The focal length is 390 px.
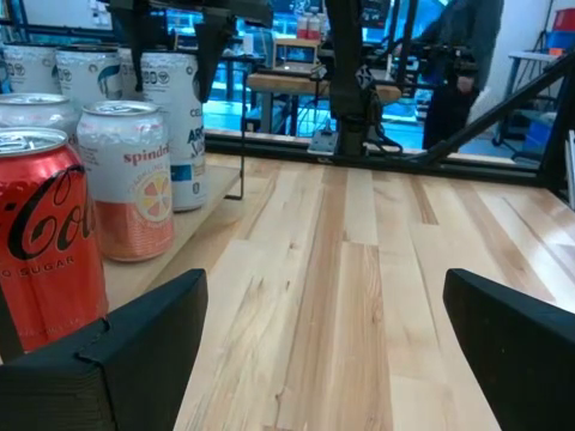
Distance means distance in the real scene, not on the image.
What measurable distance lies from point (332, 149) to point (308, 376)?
1.828 ft

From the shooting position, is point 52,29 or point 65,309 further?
point 52,29

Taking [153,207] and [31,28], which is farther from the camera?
[31,28]

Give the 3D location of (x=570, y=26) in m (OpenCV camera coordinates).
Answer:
(2.527, -1.683, 3.416)

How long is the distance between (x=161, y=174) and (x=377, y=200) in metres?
0.390

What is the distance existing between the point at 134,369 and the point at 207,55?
362mm

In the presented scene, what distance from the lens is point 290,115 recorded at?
122.02 inches

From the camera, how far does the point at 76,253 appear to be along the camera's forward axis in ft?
0.718

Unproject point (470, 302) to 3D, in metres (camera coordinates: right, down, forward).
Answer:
(0.044, 0.021, 0.093)

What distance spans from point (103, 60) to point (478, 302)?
0.392 m

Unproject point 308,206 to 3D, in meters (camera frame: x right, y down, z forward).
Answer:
(0.031, -0.013, 0.572)

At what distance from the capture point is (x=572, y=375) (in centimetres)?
6.4

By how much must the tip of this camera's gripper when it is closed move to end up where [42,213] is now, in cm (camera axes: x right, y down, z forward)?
(-13.5, -2.1, 8.7)

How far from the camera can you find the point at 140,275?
0.313 m

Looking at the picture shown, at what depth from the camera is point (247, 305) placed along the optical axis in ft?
1.167

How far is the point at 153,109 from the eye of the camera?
11.95 inches

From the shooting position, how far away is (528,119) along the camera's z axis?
3654mm

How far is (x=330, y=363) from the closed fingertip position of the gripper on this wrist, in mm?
213

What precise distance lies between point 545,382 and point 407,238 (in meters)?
0.441

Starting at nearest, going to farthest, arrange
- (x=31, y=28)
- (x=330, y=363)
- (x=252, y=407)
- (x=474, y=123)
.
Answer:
(x=252, y=407) < (x=330, y=363) < (x=474, y=123) < (x=31, y=28)

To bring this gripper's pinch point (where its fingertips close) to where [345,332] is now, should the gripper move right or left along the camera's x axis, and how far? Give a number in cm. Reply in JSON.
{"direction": "right", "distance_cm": 3.9}

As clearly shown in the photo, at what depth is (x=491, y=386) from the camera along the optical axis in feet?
0.281

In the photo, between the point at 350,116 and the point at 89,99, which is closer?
the point at 89,99

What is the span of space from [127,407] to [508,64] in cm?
459.8

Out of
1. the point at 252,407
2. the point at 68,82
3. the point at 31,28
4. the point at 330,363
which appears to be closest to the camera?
the point at 252,407

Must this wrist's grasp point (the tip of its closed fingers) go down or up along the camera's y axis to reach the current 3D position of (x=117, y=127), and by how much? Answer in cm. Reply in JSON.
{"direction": "up", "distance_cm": 8.4}

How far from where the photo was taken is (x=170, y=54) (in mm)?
361
